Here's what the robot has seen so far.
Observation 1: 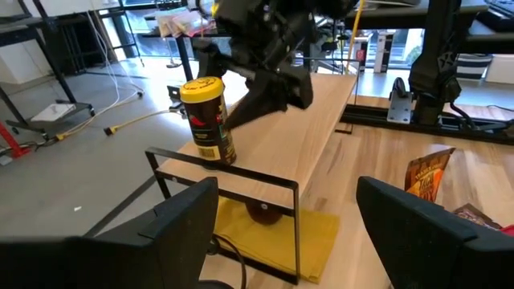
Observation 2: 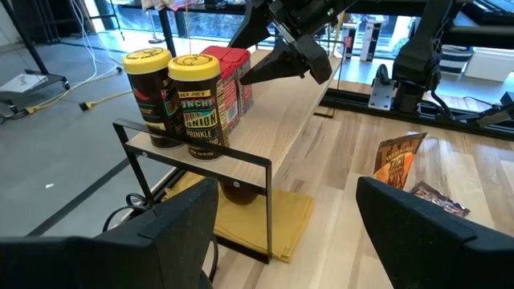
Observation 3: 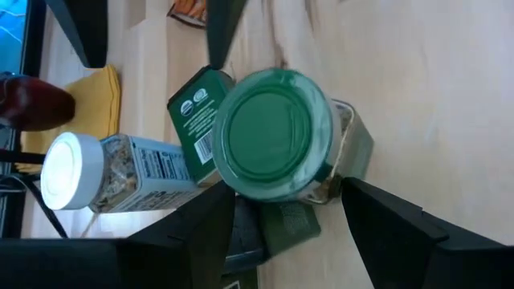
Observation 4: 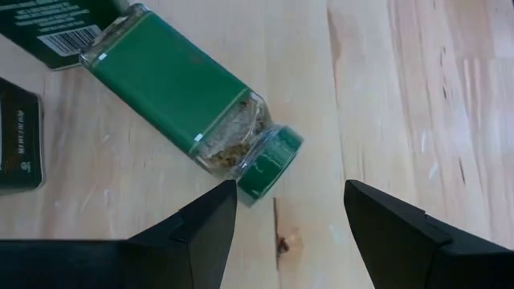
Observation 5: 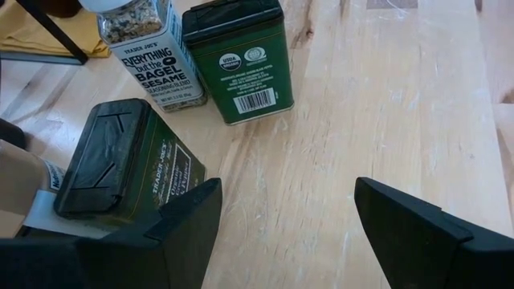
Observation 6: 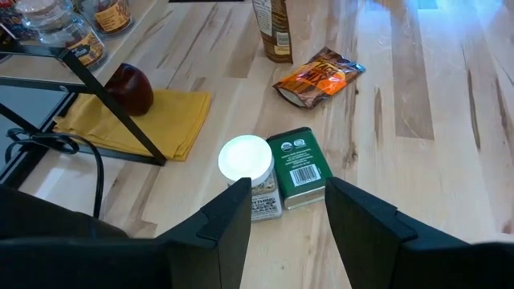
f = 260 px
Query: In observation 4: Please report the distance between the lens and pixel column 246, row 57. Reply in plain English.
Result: The depth is 16.7 centimetres.
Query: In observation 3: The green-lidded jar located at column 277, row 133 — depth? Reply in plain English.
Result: About 8.3 centimetres.
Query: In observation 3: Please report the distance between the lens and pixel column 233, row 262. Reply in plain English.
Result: Somewhere near 11.5 centimetres.
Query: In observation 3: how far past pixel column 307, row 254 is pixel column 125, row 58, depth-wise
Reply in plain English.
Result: Pixel column 125, row 58 is 14.3 centimetres farther back.
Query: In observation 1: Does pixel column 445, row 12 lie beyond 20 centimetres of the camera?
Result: yes
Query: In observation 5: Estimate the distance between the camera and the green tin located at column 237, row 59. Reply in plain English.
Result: The camera is 15.7 centimetres from the green tin located at column 237, row 59.
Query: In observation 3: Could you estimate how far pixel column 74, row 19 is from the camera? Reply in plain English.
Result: The camera is 11.8 centimetres from pixel column 74, row 19.
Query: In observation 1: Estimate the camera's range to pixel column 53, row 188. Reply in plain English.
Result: Maybe 180.7 centimetres.
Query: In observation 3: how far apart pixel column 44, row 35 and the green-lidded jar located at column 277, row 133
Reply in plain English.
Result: 56.2 centimetres
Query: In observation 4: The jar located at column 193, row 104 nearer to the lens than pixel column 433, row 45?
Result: yes
